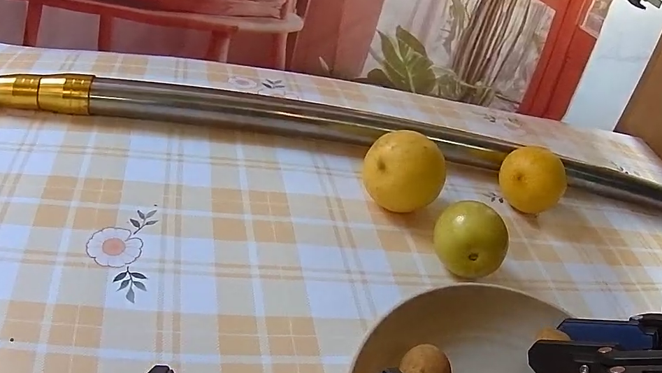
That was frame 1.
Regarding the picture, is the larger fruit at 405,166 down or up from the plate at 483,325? Up.
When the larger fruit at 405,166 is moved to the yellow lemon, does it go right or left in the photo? Right.
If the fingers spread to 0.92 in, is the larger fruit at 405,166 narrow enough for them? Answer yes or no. No.
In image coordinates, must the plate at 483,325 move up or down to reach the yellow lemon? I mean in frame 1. Up.
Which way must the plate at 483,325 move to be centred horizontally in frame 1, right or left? Left.
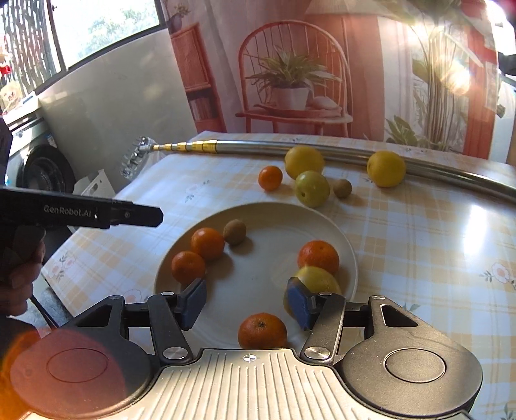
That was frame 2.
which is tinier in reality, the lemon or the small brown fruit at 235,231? The small brown fruit.
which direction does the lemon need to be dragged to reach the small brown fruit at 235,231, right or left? Left.
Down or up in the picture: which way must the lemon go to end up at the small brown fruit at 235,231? Down.
